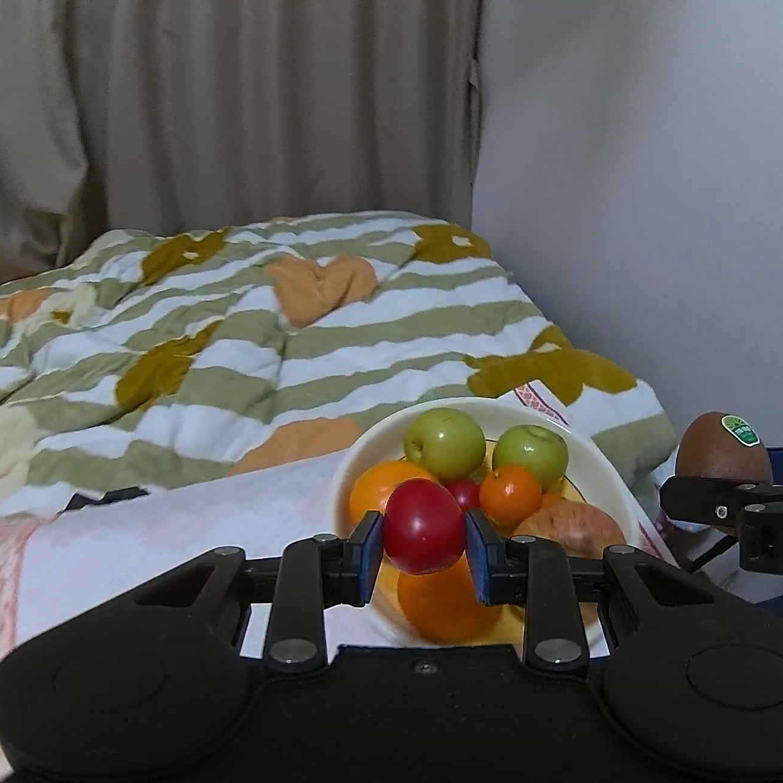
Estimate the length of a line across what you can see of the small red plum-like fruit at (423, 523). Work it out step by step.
Physical size ~ 3.2 cm
Opposite edges: (422, 478), (425, 574)
Size in the image = sqrt((425 - 422)**2 + (574 - 478)**2) = 96 px
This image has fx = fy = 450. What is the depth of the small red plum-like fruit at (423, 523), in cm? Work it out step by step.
Depth = focal length * physical size / size in the image = 450 * 3.2 / 96 = 15.0 cm
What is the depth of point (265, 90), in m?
0.911
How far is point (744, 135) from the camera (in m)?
0.445
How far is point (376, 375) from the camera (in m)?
0.666
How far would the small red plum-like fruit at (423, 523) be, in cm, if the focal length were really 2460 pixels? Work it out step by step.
Depth = focal length * physical size / size in the image = 2460 * 3.2 / 96 = 82.0 cm
